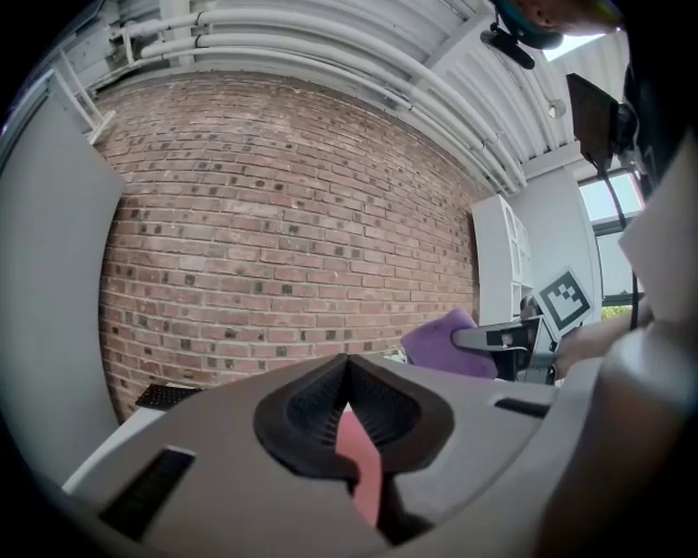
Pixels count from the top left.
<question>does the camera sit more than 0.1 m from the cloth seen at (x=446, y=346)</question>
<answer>Yes.</answer>
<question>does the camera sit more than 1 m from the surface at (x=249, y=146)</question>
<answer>No.</answer>
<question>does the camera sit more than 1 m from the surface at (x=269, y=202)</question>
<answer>No.</answer>
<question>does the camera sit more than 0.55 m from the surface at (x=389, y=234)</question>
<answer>Yes.</answer>
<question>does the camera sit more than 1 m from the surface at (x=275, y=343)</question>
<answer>No.</answer>
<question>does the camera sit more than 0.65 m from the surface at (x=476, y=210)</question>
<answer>Yes.</answer>
